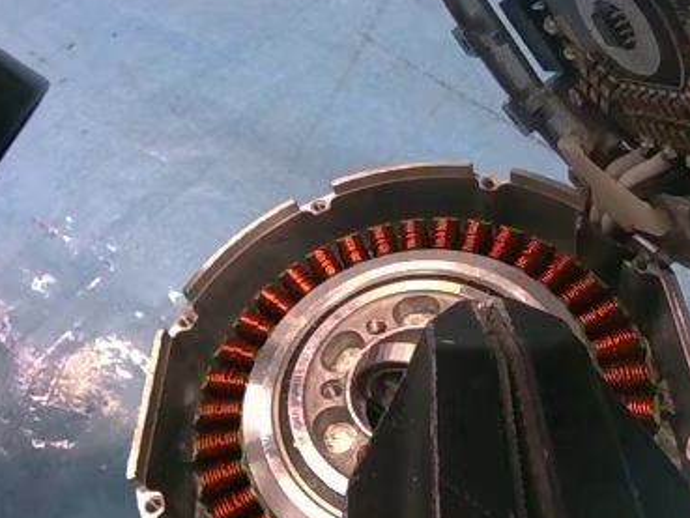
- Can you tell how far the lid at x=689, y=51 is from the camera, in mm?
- 77 millimetres
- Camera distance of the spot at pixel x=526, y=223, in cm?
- 14.1 centimetres
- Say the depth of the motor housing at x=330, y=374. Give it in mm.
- 130 millimetres
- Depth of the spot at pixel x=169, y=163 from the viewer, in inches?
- 8.5 inches
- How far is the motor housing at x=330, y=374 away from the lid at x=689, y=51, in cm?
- 7.9 centimetres
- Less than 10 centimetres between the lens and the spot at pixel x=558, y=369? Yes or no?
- yes
